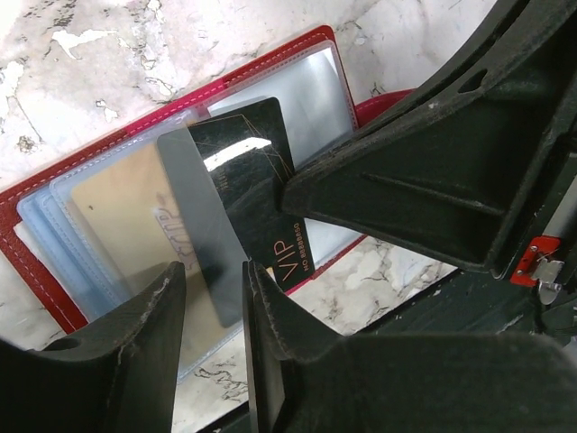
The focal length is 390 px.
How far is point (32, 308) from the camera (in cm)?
14.3
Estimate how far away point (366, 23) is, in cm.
18.9
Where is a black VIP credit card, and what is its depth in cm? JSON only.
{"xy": [240, 139], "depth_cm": 15.5}
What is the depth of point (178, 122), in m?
0.147
